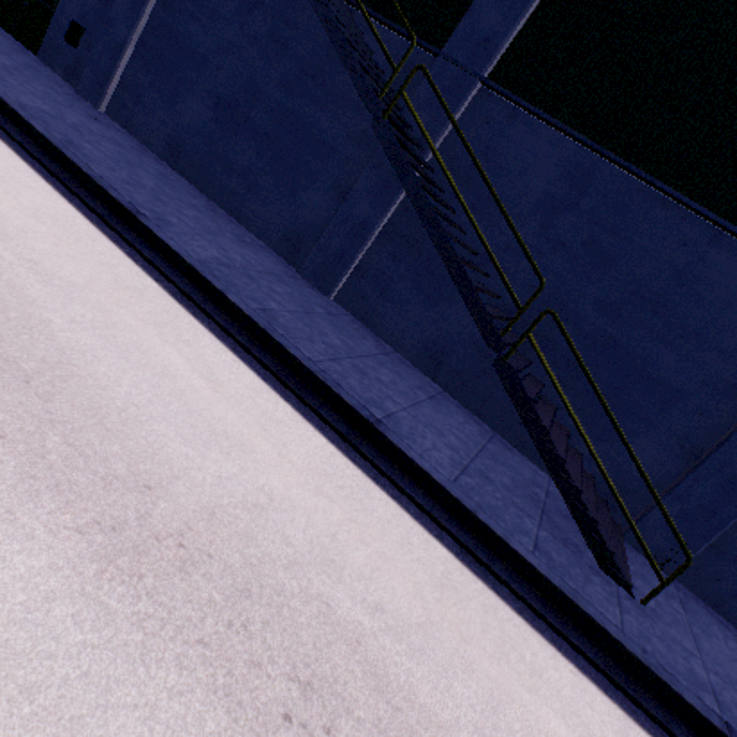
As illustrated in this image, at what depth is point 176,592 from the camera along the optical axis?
351 cm

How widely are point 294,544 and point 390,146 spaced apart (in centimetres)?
658

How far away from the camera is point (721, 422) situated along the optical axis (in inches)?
403

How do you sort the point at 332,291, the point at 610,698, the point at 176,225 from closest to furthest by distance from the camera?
the point at 610,698 → the point at 176,225 → the point at 332,291

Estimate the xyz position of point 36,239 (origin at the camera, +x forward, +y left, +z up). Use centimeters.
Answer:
(636, 392, 152)

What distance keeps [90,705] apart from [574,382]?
978 centimetres

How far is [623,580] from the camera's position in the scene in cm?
824

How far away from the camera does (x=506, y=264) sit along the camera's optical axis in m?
11.2

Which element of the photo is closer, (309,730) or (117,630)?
(117,630)

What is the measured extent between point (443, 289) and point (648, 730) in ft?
25.2

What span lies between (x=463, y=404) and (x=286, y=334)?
181 inches

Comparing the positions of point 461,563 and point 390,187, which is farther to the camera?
point 390,187

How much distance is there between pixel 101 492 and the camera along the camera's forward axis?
12.4 feet

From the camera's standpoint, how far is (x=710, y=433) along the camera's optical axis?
33.7 feet

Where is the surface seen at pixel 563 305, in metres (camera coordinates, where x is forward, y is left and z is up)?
(10.89, -3.45, 1.12)

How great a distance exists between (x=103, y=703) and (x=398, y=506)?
4293 millimetres

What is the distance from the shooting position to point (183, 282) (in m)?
8.06

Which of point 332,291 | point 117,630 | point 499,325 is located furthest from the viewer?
point 332,291

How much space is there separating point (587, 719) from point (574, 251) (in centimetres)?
768

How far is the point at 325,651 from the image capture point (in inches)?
156

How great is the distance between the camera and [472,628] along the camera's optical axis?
5463 mm

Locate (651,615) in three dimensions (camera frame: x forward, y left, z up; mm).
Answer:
(8147, -3733, -3328)

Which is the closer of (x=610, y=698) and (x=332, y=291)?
(x=610, y=698)
